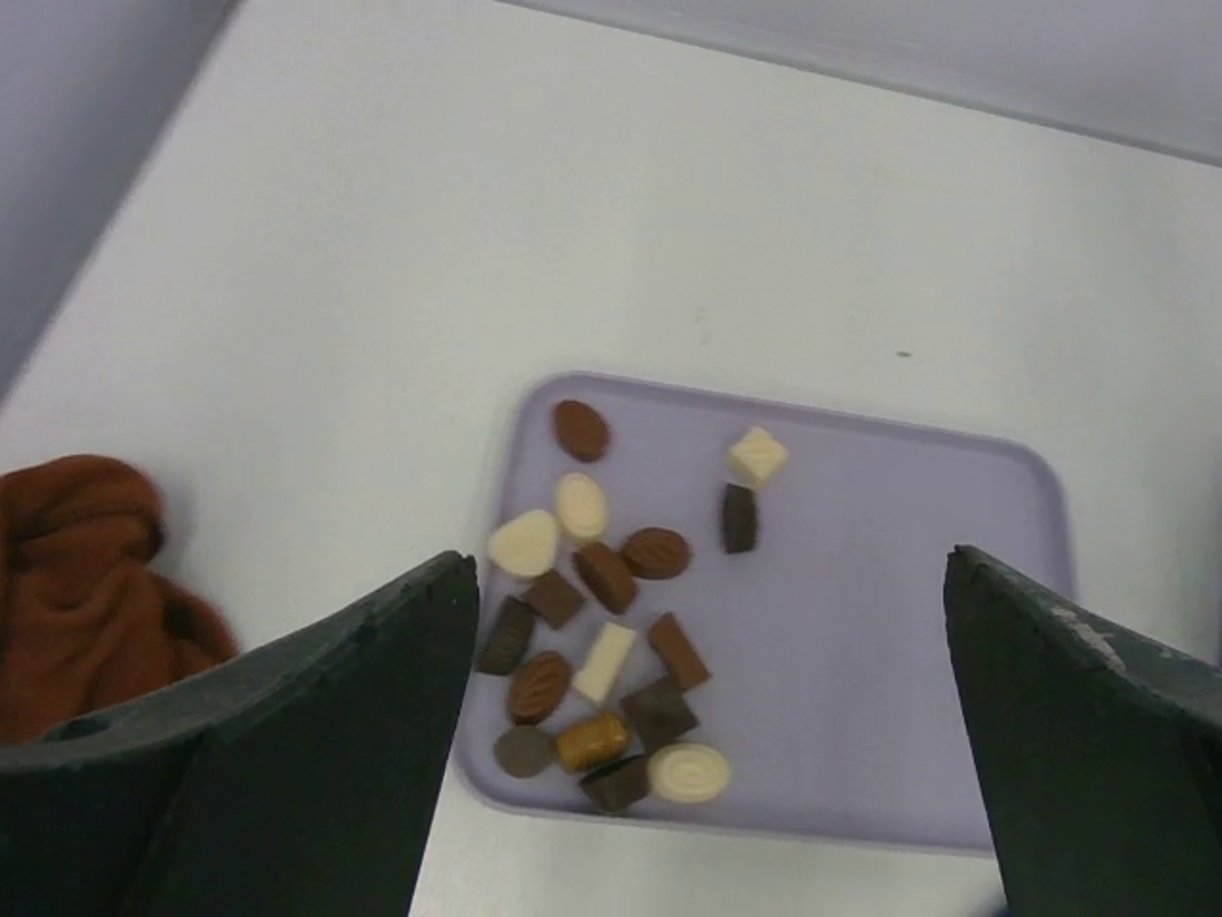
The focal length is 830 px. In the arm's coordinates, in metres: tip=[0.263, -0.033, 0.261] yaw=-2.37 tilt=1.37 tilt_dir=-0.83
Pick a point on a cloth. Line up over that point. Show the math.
Cloth: at (46, 631)
Spot straight below the gripper: (618, 758)
Error right in the picture ≈ -0.215 m
Error up in the picture ≈ 0.033 m
Picture right, in the arm's axes = (cos(yaw), sin(yaw)) = (cos(-2.37), sin(-2.37)) = (-0.717, -0.697)
Picture up, in the arm's axes = (-sin(yaw), cos(yaw)) = (0.697, -0.717)
Move = error right * picture right + error up * picture up = -0.215 * (-0.717, -0.697) + 0.033 * (0.697, -0.717) = (0.177, 0.126) m
Goal = tip + move = (0.263, -0.033) + (0.177, 0.126) = (0.440, 0.093) m
Length of the move = sqrt(0.177^2 + 0.126^2) = 0.217 m
Lined up to begin with (within 0.02 m)? 0.217 >= 0.02, so no
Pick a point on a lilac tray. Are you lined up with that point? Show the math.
Lilac tray: at (827, 702)
Spot straight below the gripper: (618, 758)
Error right in the picture ≈ 0.100 m
Error up in the picture ≈ 0.030 m
Picture right, in the arm's axes = (cos(yaw), sin(yaw)) = (cos(-2.37), sin(-2.37)) = (-0.717, -0.697)
Picture up, in the arm's axes = (-sin(yaw), cos(yaw)) = (0.697, -0.717)
Move = error right * picture right + error up * picture up = 0.100 * (-0.717, -0.697) + 0.030 * (0.697, -0.717) = (-0.051, -0.091) m
Goal = tip + move = (0.263, -0.033) + (-0.051, -0.091) = (0.212, -0.124) m
Length of the move = sqrt((-0.051)^2 + (-0.091)^2) = 0.104 m
Lined up (within 0.02 m)? 0.104 >= 0.02, so no
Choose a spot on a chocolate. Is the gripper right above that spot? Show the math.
Chocolate: at (596, 562)
Spot straight below the gripper: (618, 758)
Error right in the picture ≈ -0.015 m
Error up in the picture ≈ 0.087 m
Picture right, in the arm's axes = (cos(yaw), sin(yaw)) = (cos(-2.37), sin(-2.37)) = (-0.717, -0.697)
Picture up, in the arm's axes = (-sin(yaw), cos(yaw)) = (0.697, -0.717)
Move = error right * picture right + error up * picture up = -0.015 * (-0.717, -0.697) + 0.087 * (0.697, -0.717) = (0.071, -0.052) m
Goal = tip + move = (0.263, -0.033) + (0.071, -0.052) = (0.334, -0.085) m
Length of the move = sqrt(0.071^2 + (-0.052)^2) = 0.088 m
Lined up (within 0.02 m)? 0.088 >= 0.02, so no
